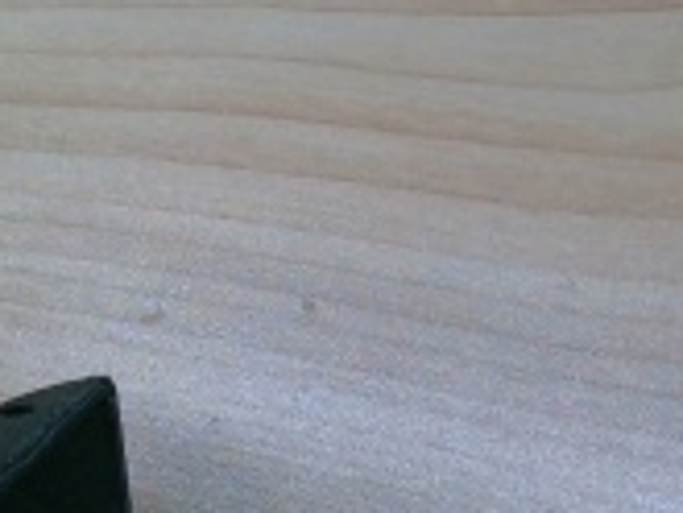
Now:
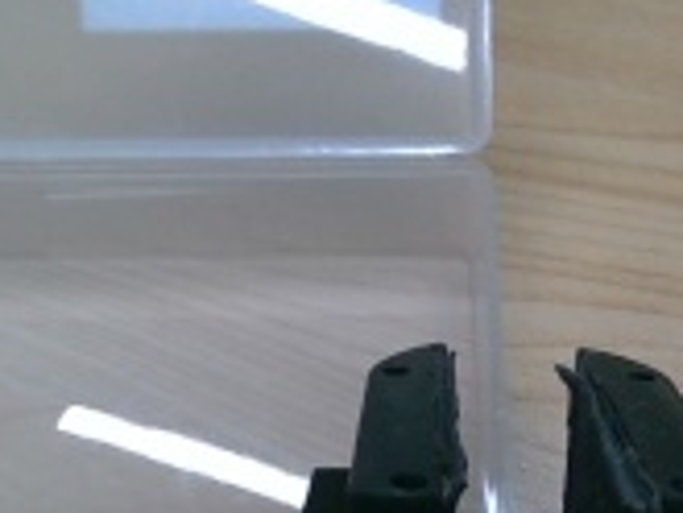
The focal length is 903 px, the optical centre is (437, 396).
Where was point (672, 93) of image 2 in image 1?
out of view
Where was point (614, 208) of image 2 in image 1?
out of view
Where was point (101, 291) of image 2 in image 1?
out of view
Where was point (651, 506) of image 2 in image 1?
on the gripper
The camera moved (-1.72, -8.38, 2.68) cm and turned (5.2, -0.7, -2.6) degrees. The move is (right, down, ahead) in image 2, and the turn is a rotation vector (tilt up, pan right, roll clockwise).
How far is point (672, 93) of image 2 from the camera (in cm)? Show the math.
Match in image 1: out of view, so can't triangulate
Depth ≈ 17.6 cm
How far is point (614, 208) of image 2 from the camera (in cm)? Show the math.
Match in image 1: out of view, so can't triangulate
Depth ≈ 16.1 cm
